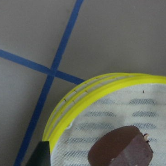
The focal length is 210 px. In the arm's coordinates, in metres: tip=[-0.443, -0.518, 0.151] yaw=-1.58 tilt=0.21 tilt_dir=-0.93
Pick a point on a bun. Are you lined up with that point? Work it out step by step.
Bun: at (121, 153)
Where the gripper would land: (97, 124)
Gap right in the picture ≈ 0.018 m
Gap up in the picture ≈ -0.021 m
Picture right, in the arm's axes = (cos(yaw), sin(yaw)) = (cos(-1.58), sin(-1.58)) = (-0.009, -1.000)
Picture up, in the arm's axes = (-sin(yaw), cos(yaw)) = (1.000, -0.009)
Move = gap right × picture right + gap up × picture up = 0.018 × (-0.009, -1.000) + (-0.021) × (1.000, -0.009) = (-0.021, -0.018) m
Target = tip + move = (-0.443, -0.518) + (-0.021, -0.018) = (-0.464, -0.536) m
Distance to move = √((-0.021)² + (-0.018)²) = 0.028 m
Lined up (within 0.02 m)? 0.028 ≥ 0.02, so no
